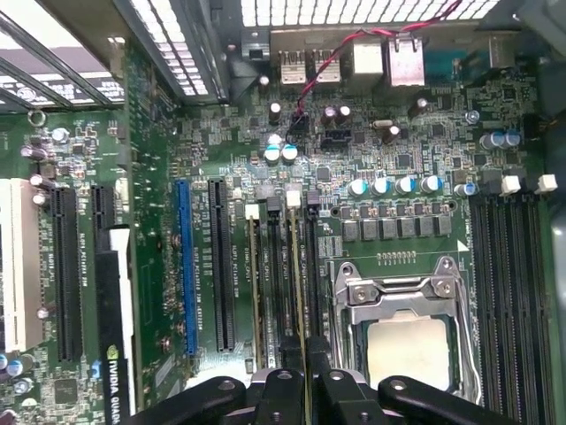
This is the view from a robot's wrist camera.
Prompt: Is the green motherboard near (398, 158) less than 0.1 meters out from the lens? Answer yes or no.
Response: No

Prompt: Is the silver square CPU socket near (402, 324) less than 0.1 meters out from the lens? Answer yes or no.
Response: No

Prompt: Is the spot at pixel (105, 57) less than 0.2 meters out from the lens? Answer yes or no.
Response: Yes

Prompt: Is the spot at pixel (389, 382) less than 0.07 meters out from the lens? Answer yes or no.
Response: No

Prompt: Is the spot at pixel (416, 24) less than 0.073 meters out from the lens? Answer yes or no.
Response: No

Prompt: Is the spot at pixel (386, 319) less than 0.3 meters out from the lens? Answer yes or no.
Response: Yes

